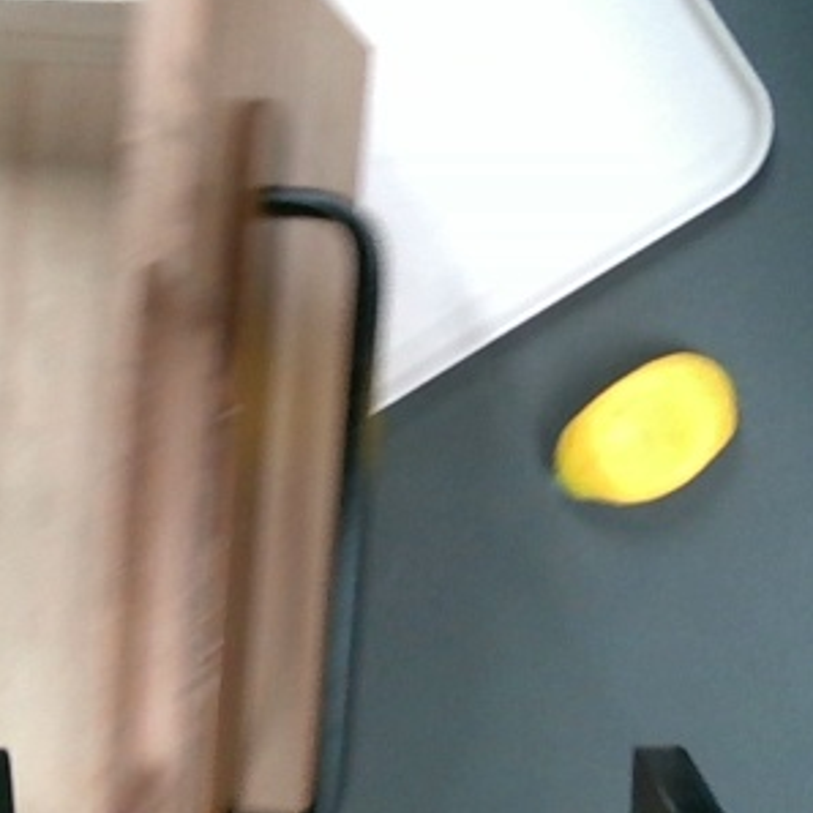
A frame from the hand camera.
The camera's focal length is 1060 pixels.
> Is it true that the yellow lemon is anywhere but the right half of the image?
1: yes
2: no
2
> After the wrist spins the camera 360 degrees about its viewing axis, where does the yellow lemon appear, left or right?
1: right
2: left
1
